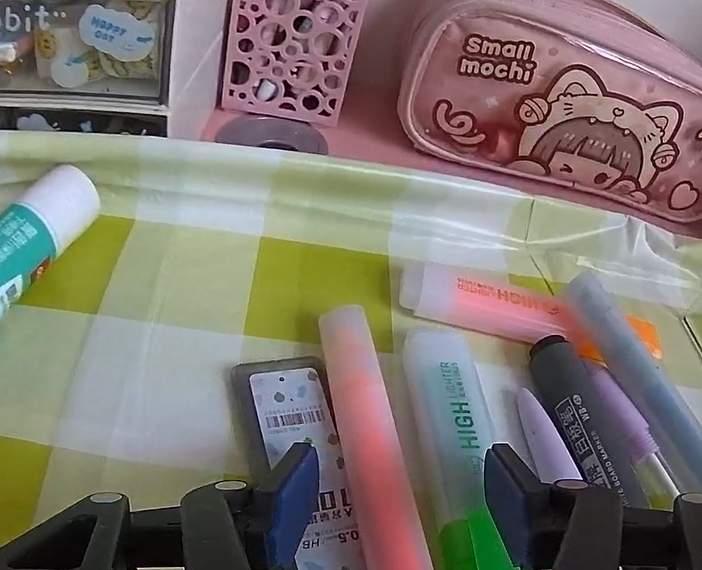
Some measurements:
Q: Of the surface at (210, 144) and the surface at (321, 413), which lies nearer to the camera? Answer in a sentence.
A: The surface at (321, 413) is nearer the lens.
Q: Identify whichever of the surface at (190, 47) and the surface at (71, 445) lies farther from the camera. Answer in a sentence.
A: The surface at (190, 47) sits farther back.
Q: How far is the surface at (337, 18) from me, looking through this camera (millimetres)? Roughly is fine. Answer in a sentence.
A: The surface at (337, 18) sits about 274 millimetres away.
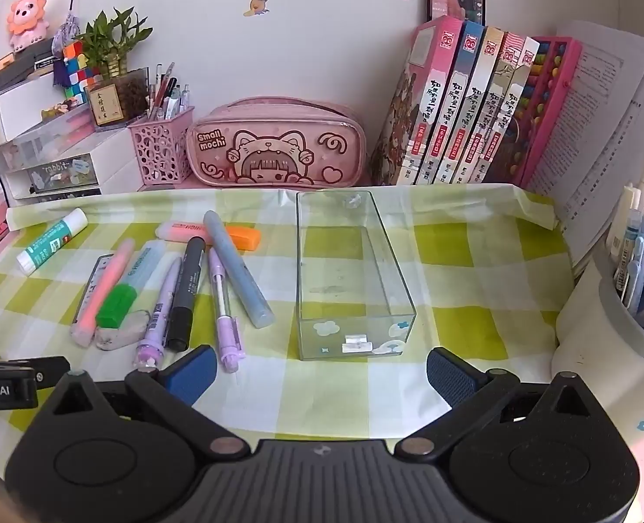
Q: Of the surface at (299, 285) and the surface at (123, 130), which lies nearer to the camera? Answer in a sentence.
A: The surface at (299, 285) is nearer the lens.
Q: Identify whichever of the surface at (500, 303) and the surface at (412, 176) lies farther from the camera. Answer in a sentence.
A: The surface at (412, 176) sits farther back.
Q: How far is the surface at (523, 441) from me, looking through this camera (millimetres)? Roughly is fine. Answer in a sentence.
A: The surface at (523, 441) sits about 48 millimetres away.
